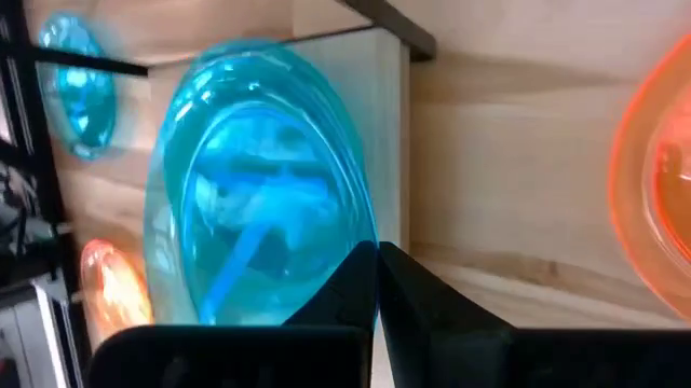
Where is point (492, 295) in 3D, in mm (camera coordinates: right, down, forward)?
(83, 57, 199)

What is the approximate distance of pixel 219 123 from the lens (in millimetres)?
215

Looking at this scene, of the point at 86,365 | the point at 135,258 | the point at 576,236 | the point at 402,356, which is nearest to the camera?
the point at 402,356

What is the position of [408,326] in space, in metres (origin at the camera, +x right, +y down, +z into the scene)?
(0.012, 0.026, 0.070)

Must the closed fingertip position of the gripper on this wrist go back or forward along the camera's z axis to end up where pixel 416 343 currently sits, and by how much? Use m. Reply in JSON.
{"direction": "back", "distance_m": 0.043}

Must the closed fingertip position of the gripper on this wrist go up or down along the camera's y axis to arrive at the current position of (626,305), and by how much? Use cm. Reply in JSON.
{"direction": "down", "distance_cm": 3.3}

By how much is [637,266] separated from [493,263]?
63mm

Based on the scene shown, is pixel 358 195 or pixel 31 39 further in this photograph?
pixel 31 39

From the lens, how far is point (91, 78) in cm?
39.8

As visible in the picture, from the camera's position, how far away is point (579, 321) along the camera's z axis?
0.177 metres

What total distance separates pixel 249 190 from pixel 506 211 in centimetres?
14.6

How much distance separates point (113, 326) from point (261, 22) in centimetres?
48.2

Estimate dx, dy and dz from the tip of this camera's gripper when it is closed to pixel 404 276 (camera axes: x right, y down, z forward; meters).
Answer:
(0.003, -0.001, -0.031)

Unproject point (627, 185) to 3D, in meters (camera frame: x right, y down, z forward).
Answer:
(0.126, -0.005, 0.156)

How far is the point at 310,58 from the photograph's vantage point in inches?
7.22

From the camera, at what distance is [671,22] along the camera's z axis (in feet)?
0.458

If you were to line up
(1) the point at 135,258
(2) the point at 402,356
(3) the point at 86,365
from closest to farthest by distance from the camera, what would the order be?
(2) the point at 402,356 → (1) the point at 135,258 → (3) the point at 86,365

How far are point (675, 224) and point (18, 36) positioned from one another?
2.234 feet

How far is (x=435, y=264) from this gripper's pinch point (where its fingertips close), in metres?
0.116

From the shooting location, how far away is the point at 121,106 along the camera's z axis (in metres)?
0.381

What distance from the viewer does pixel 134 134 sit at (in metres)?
0.378

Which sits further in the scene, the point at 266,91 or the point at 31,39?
the point at 31,39

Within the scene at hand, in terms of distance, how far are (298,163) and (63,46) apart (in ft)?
1.346

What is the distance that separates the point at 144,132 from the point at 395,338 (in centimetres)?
37.8

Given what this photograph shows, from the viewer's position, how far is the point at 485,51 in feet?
0.584

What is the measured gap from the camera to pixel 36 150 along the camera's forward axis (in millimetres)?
479
